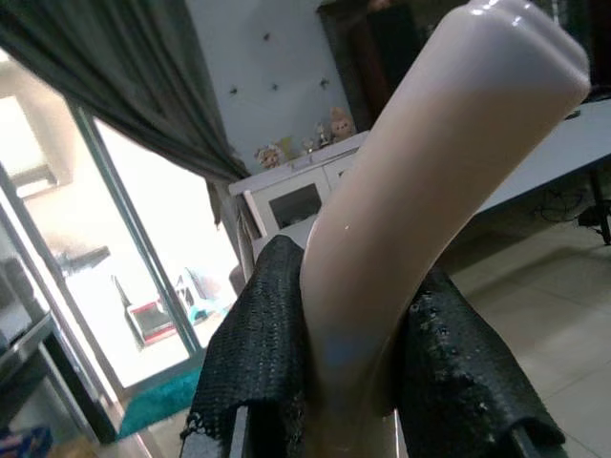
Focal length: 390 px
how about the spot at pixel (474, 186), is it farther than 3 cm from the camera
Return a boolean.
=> true
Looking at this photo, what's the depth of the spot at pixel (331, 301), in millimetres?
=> approx. 65 mm
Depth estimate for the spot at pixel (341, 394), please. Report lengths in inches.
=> approx. 3 in
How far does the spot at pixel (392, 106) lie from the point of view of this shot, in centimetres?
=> approx. 6 cm
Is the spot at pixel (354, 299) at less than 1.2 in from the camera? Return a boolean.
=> false
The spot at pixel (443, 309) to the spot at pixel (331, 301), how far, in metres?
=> approx. 0.02 m
